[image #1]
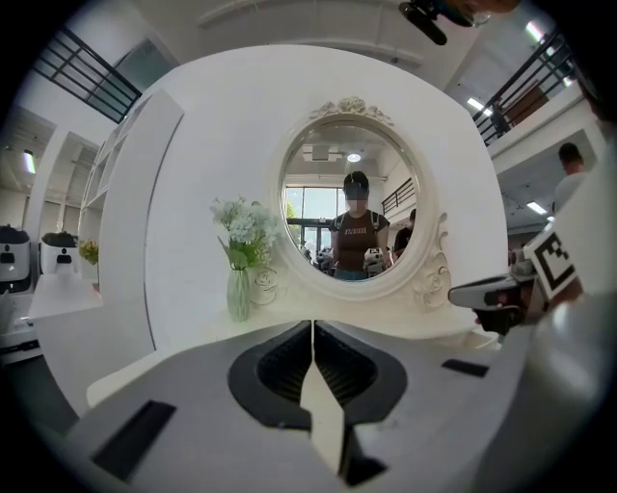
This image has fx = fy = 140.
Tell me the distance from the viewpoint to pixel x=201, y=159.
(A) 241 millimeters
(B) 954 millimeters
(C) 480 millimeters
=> C
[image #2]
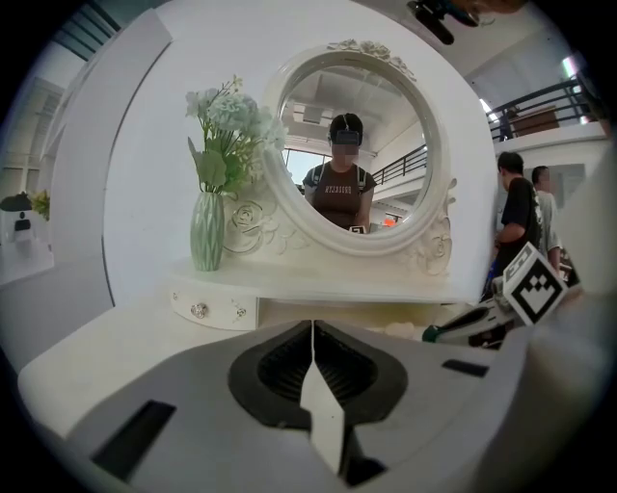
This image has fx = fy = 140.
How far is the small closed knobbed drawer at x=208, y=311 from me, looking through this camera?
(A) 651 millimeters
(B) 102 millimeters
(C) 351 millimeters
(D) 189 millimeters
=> D
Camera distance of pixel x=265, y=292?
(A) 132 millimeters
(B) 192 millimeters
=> B
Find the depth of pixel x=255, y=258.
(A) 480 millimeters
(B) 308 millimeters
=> B
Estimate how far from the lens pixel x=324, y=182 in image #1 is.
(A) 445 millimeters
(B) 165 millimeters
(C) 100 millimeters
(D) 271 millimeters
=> A
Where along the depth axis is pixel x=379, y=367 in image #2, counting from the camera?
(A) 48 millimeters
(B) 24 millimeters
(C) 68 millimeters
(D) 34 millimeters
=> A
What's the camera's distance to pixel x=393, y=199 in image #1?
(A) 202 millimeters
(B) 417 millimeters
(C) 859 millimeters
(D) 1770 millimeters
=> B
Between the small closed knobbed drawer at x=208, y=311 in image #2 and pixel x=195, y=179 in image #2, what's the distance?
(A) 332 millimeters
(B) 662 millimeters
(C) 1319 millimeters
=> A
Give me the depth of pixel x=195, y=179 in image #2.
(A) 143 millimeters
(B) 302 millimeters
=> B
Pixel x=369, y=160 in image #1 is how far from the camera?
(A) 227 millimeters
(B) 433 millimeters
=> B
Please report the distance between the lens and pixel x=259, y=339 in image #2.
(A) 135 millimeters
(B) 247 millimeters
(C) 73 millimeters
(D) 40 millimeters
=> C
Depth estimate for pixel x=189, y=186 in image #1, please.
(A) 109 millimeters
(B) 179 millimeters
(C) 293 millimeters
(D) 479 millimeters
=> D
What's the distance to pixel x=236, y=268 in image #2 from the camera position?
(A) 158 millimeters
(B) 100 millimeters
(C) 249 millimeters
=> C
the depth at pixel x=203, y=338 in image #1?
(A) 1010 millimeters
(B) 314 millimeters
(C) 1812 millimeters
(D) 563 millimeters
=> B
